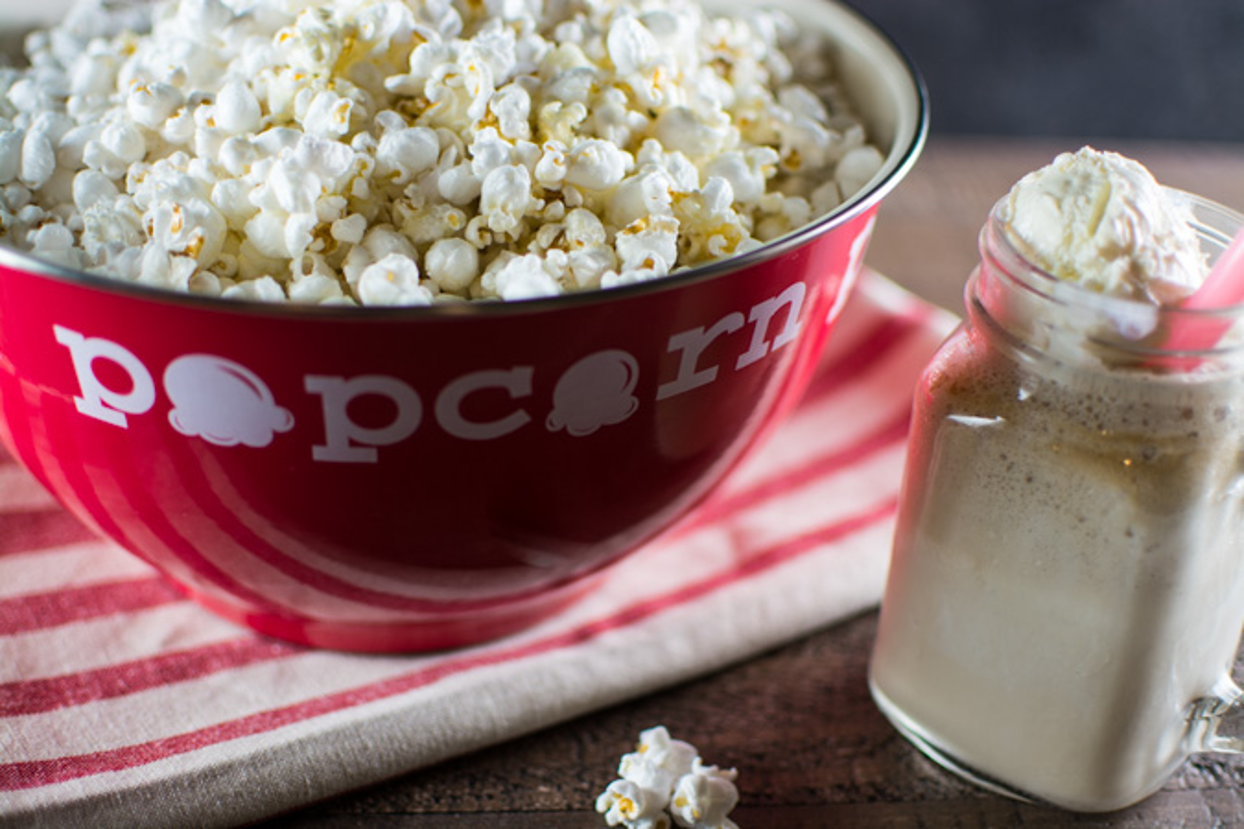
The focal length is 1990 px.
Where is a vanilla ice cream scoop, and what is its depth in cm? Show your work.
Position in the image: (1106, 227)
Edges: (1014, 186), (1206, 273)
Span in pixels = √((1206 - 1014)² + (273 - 186)²) = 211 px
True span ≈ 5.0 cm
Distance = focal length · true span / span in pixels = 1990 · 5.0 / 211 = 47.2 cm
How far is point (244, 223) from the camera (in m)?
0.494
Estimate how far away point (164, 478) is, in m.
0.493
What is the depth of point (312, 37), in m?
0.505
